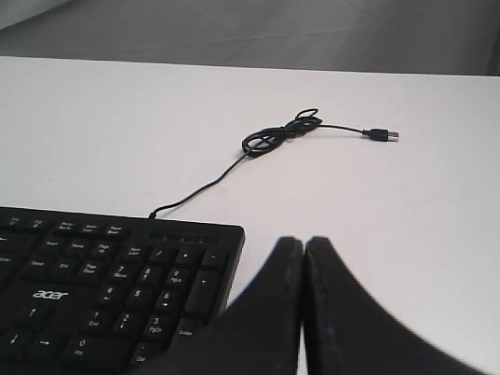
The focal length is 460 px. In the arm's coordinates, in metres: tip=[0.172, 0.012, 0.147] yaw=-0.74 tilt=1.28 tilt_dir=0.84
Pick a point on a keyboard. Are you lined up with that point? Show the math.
Keyboard: pixel (103, 287)
Where the gripper would land if lowered straight down: below the picture
Gap right in the picture ≈ -0.126 m
Gap up in the picture ≈ 0.118 m
Picture right, in the arm's axes = (cos(yaw), sin(yaw)) = (cos(-0.74), sin(-0.74)) = (0.738, -0.674)
Picture up, in the arm's axes = (-sin(yaw), cos(yaw)) = (0.674, 0.738)
Move = gap right × picture right + gap up × picture up = -0.126 × (0.738, -0.674) + 0.118 × (0.674, 0.738) = (-0.013, 0.172) m
New position = tip + move = (0.172, 0.012) + (-0.013, 0.172) = (0.159, 0.184) m
Length of the move = √((-0.013)² + 0.172²) = 0.172 m
Lined up (within 0.02 m)? 0.172 ≥ 0.02, so no
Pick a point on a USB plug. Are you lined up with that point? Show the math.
USB plug: pixel (382, 134)
Where the gripper would land if lowered straight down: below the picture
Gap right in the picture ≈ 0.100 m
Gap up in the picture ≈ 0.365 m
Picture right, in the arm's axes = (cos(yaw), sin(yaw)) = (cos(-0.74), sin(-0.74)) = (0.738, -0.674)
Picture up, in the arm's axes = (-sin(yaw), cos(yaw)) = (0.674, 0.738)
Move = gap right × picture right + gap up × picture up = 0.100 × (0.738, -0.674) + 0.365 × (0.674, 0.738) = (0.320, 0.202) m
New position = tip + move = (0.172, 0.012) + (0.320, 0.202) = (0.492, 0.214) m
Length of the move = √(0.320² + 0.202²) = 0.378 m
Lined up (within 0.02 m)? 0.378 ≥ 0.02, so no
